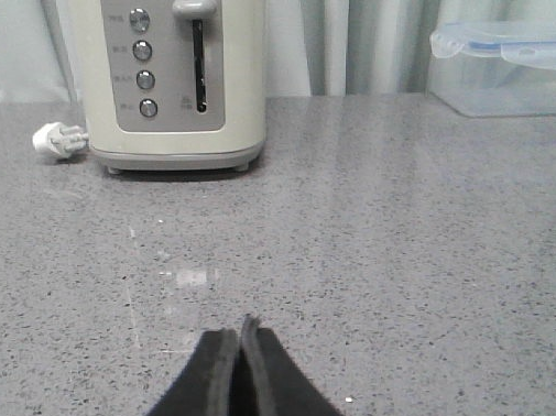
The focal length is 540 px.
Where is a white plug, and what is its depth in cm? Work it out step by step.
Position in the image: (57, 142)
Edges: (60, 122), (60, 159)
Size in the image = 159 - 122 = 37 px
Physical size: about 3.3 cm
Depth = focal length * physical size / size in the image = 540 * 3.3 / 37 = 48.2 cm
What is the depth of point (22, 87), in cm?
65.6
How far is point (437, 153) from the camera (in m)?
0.49
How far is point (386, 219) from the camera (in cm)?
38.4
